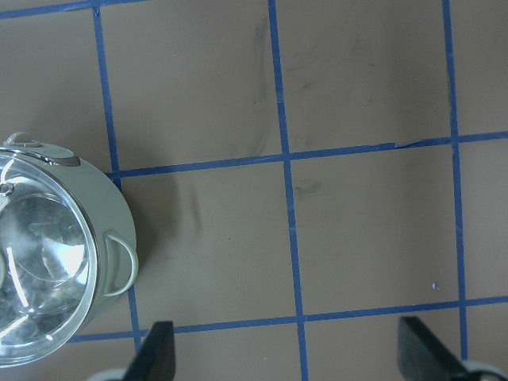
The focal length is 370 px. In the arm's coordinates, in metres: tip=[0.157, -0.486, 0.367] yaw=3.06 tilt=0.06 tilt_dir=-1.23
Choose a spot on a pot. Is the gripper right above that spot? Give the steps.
Pot: pixel (69, 258)
Where the gripper would land: (271, 220)
Offset right in the image ≈ -0.271 m
Offset up in the image ≈ -0.039 m
Image right, in the arm's axes = (cos(yaw), sin(yaw)) = (cos(3.06), sin(3.06)) = (-0.997, 0.082)
Image up, in the arm's axes = (-sin(yaw), cos(yaw)) = (-0.082, -0.997)
Move = offset right × image right + offset up × image up = -0.271 × (-0.997, 0.082) + (-0.039) × (-0.082, -0.997) = (0.273, 0.017) m
Goal = tip + move = (0.157, -0.486) + (0.273, 0.017) = (0.430, -0.469) m
Distance to move = √(0.273² + 0.017²) = 0.274 m
Lined up (within 0.02 m)? 0.274 ≥ 0.02, so no
